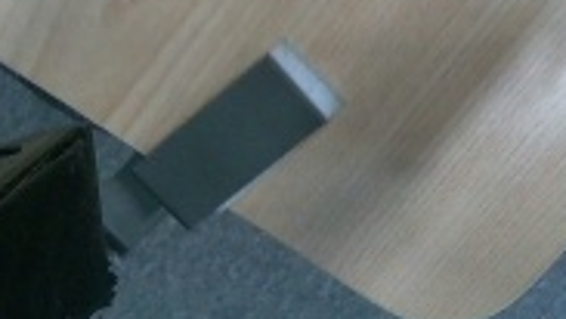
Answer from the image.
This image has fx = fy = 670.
Looking through the camera, the surface at [224, 147] is about 16.1 centimeters away.
In this image, the depth of the surface at [456, 38] is roughly 14.5 centimeters.
In camera coordinates, the surface at [193, 57] has a depth of 15.5 centimeters.
The estimated depth of the surface at [409, 218] from the camera is 16.3 centimeters.
The estimated depth of the surface at [115, 32] from the camera is 15.5 centimeters.
In the real scene, the surface at [409, 218] and the surface at [490, 147] are separated by 2.6 centimeters, point to point.
